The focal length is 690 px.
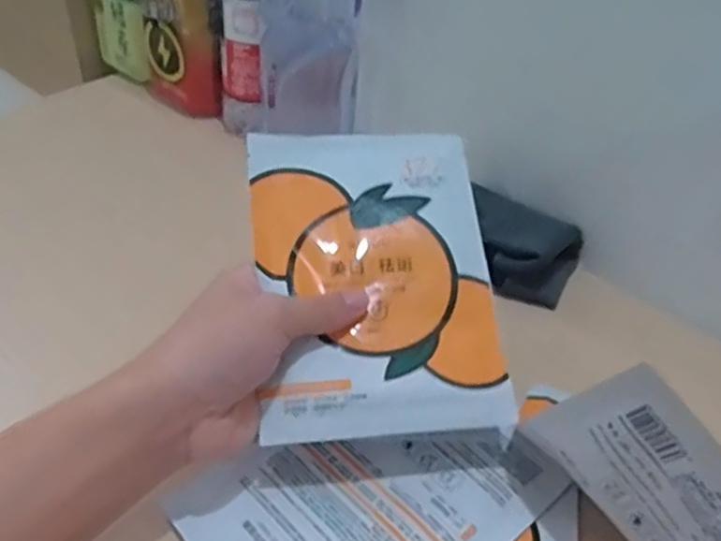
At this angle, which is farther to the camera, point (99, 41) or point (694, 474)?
point (99, 41)

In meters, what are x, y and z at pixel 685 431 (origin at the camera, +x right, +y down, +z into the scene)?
(0.124, 0.061, 0.264)

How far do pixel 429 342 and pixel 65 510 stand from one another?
0.622 feet

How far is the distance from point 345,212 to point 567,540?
20.9 centimetres

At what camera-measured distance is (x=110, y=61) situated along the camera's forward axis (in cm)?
72.9

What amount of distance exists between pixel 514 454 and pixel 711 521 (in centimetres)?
12.3

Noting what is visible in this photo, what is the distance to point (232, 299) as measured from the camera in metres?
0.34

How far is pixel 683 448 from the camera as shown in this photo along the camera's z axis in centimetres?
26.8

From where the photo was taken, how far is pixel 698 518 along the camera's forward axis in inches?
10.75

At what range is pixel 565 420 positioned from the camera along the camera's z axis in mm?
308

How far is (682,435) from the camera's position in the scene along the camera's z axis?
26.6 centimetres

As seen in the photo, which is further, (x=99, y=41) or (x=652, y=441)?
(x=99, y=41)

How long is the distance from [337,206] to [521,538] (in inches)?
7.94

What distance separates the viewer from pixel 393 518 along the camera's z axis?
13.65 inches

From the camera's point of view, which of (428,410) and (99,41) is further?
(99,41)

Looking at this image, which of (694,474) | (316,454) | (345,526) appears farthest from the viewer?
(316,454)

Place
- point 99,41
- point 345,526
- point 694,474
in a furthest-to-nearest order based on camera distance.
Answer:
point 99,41
point 345,526
point 694,474

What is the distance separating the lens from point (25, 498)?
0.912 feet

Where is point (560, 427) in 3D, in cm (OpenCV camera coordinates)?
(9.0, 7.1, 31.2)

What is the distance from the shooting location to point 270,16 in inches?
21.27

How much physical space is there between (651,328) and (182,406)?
0.31m

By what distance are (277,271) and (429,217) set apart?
9.3 centimetres

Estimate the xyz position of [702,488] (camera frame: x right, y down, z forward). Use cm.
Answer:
(13.2, 8.4, 26.7)
